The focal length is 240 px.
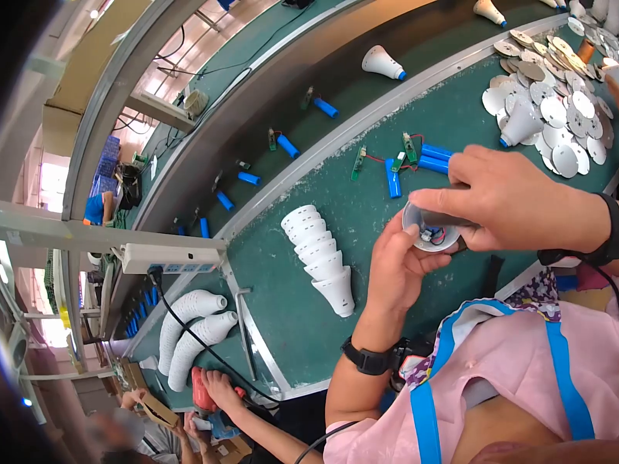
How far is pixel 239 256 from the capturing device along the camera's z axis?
52.2 centimetres

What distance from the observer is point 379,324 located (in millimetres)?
238

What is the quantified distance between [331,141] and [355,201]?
0.13m

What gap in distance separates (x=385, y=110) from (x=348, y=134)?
8.6 centimetres

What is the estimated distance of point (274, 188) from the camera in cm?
49.1

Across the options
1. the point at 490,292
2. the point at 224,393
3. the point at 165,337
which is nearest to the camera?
the point at 490,292

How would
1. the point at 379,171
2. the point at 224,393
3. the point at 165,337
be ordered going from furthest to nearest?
the point at 165,337 → the point at 224,393 → the point at 379,171

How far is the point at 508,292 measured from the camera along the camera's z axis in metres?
0.26

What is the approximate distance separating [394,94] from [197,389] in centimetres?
86.2

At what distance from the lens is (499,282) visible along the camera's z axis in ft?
0.88

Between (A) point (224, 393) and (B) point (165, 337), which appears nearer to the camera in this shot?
(A) point (224, 393)

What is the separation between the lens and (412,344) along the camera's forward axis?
0.766 feet

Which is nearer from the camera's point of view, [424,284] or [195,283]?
[424,284]

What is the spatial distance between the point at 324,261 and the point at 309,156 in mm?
222

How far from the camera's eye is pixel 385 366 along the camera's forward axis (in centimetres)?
24.3

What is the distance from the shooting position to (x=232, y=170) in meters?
0.56

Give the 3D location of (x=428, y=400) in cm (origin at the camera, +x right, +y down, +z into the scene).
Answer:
(9.5, 14.6, 14.6)

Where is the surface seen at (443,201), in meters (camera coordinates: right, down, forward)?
(0.104, -0.025, 0.165)

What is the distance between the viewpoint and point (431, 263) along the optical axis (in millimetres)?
252

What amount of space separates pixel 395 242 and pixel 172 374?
0.80 metres

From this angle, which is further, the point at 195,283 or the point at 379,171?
the point at 195,283

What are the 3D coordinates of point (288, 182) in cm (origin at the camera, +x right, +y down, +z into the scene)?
(-4.4, -10.0, 47.6)

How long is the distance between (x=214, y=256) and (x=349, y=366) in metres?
0.36
